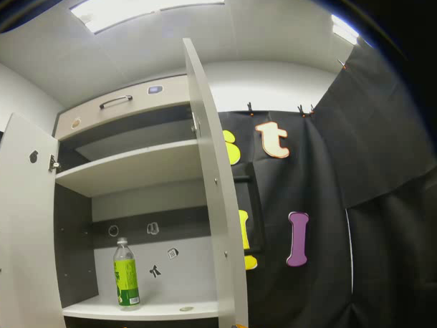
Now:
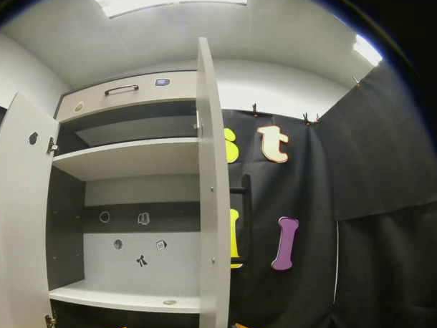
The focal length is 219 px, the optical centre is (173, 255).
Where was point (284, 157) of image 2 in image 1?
[285, 152]
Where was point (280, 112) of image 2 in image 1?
[275, 108]
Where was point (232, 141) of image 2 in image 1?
[232, 142]
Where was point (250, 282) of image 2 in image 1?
[267, 281]
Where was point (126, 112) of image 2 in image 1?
[123, 123]
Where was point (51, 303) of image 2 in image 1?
[66, 320]
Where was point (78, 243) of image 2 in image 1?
[89, 260]
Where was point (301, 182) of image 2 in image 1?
[306, 174]
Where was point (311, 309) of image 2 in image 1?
[332, 303]
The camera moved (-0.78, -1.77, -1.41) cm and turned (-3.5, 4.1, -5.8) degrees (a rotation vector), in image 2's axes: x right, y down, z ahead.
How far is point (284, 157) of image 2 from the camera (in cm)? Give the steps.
Match in image 1: (285, 152)
Lens distortion: too large to triangulate
Depth by eye ≈ 91.8 cm
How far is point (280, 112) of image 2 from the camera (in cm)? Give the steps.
Match in image 1: (275, 108)
Lens distortion: too large to triangulate
Depth by eye ≈ 89.1 cm
